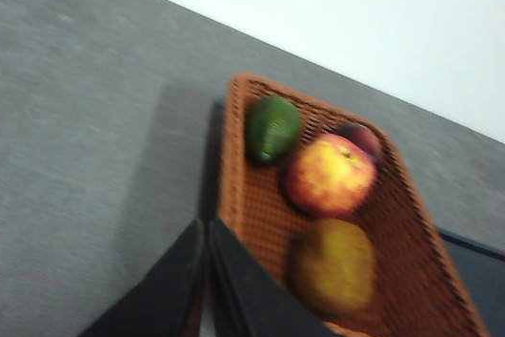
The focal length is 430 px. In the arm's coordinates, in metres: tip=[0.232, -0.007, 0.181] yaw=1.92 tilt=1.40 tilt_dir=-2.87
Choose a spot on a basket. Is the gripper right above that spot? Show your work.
Basket: at (393, 230)
Spot straight below the gripper: below the image
Offset right in the image: about 0.226 m
Offset up in the image: about 0.196 m
Image right, in the arm's axes = (cos(yaw), sin(yaw)) = (cos(1.92), sin(1.92)) = (-0.342, 0.940)
Image up, in the arm's axes = (-sin(yaw), cos(yaw)) = (-0.940, -0.342)
Move = offset right * image right + offset up * image up = 0.226 * (-0.342, 0.940) + 0.196 * (-0.940, -0.342) = (-0.262, 0.145) m
Goal = tip + move = (0.232, -0.007) + (-0.262, 0.145) = (-0.030, 0.138) m
Distance to move = sqrt((-0.262)^2 + 0.145^2) = 0.299 m
Lined up (within 0.02 m)? 0.299 >= 0.02, so no
